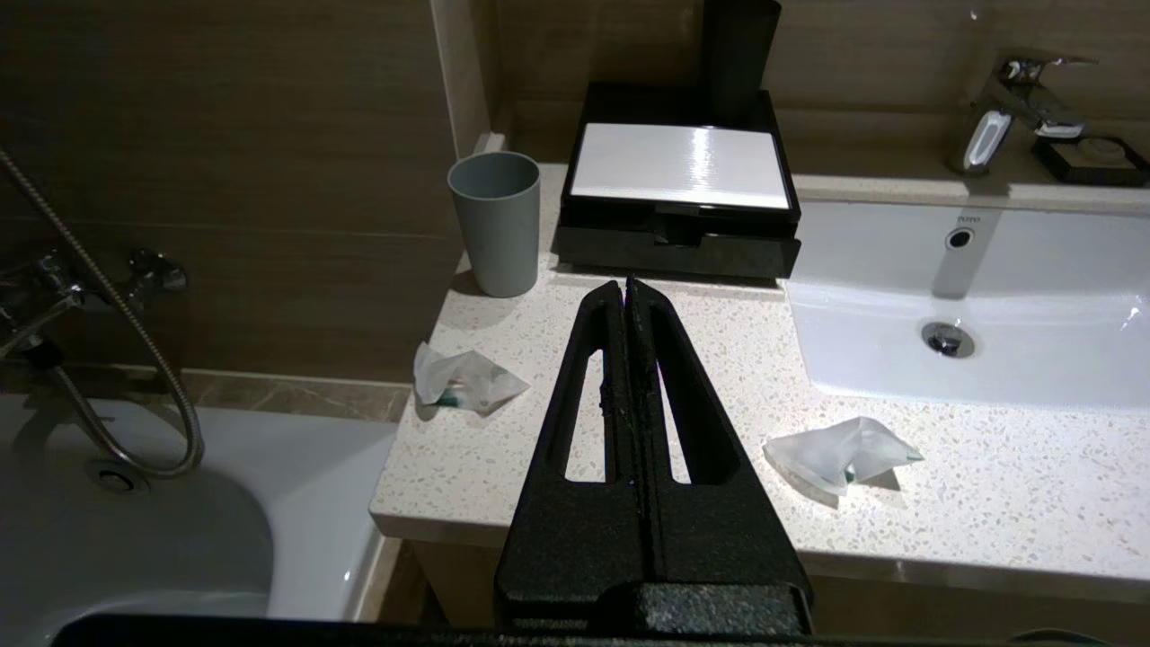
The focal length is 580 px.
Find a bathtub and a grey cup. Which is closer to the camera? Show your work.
Bathtub: at (135, 540), depth ≈ 86.8 cm
Grey cup: at (495, 221), depth ≈ 46.3 cm
Comparison: 46.3 < 86.8
Closer to the camera: grey cup
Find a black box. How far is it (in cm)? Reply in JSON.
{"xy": [676, 174], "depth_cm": 55.4}
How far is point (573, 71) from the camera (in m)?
0.712
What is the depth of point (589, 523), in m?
0.079
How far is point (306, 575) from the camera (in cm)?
59.0
